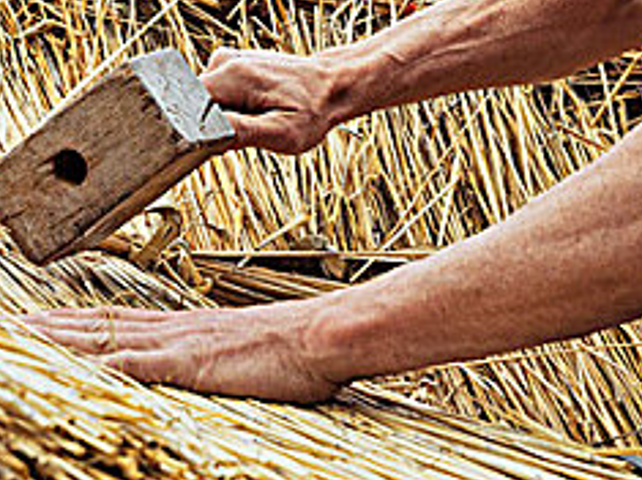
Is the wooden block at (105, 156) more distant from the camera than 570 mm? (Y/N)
Y
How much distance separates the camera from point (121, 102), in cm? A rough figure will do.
134 cm, roughly.
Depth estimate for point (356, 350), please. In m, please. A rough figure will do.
I'd say 1.29 m.
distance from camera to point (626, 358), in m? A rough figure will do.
I'd estimate 1.73 m.
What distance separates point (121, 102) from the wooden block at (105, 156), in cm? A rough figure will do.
About 4 cm, straight-line.
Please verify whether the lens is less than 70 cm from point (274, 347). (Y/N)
N
